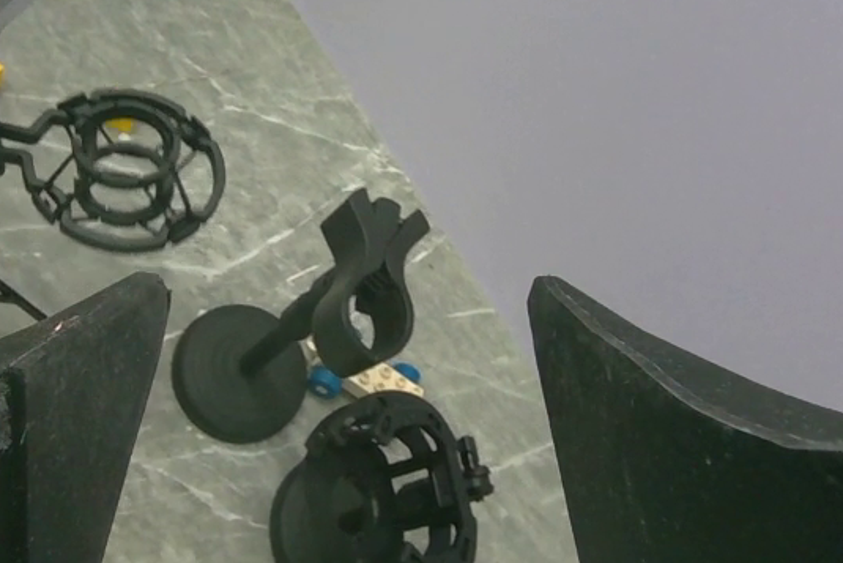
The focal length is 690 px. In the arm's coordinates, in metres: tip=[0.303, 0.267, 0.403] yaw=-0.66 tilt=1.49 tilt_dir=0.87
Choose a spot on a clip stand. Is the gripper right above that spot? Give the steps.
Clip stand: at (238, 361)
Spot straight below the gripper: (69, 540)
Gap right in the picture ≈ 0.093 m
Gap up in the picture ≈ 0.134 m
Picture right, in the arm's axes = (cos(yaw), sin(yaw)) = (cos(-0.66), sin(-0.66)) = (0.790, -0.613)
Picture up, in the arm's axes = (-sin(yaw), cos(yaw)) = (0.613, 0.790)
Move = gap right × picture right + gap up × picture up = 0.093 × (0.790, -0.613) + 0.134 × (0.613, 0.790) = (0.156, 0.049) m
Target = tip + move = (0.303, 0.267) + (0.156, 0.049) = (0.459, 0.316) m
Length of the move = √(0.156² + 0.049²) = 0.164 m
Lined up (within 0.02 m)? 0.164 ≥ 0.02, so no
